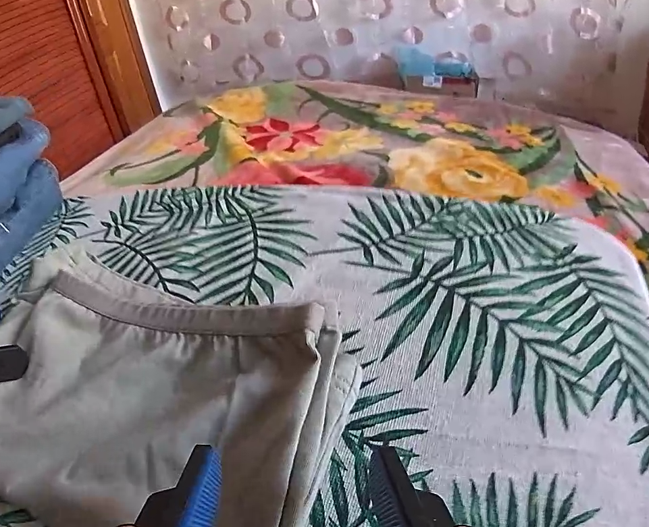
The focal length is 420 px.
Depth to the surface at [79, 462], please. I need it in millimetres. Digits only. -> 142
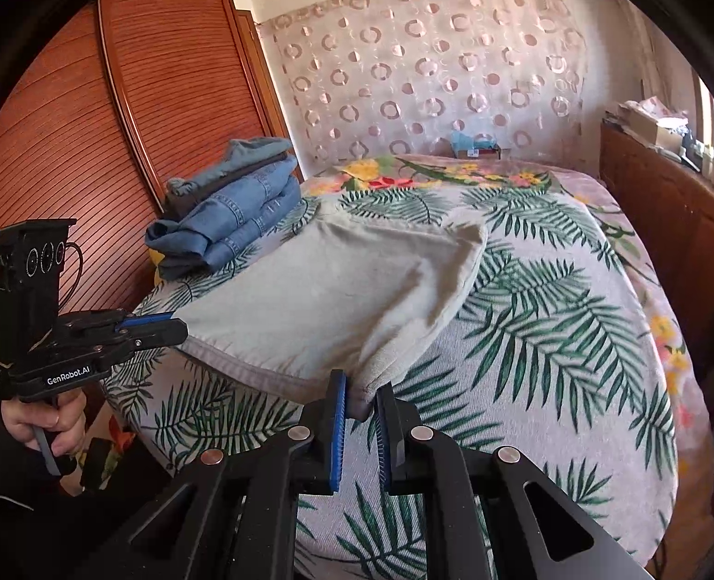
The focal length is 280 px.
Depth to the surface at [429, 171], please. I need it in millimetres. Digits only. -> 1275
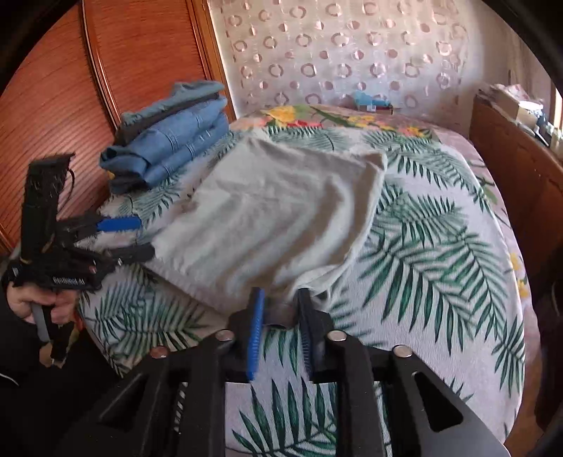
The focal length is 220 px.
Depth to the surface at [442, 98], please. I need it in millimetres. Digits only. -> 1145
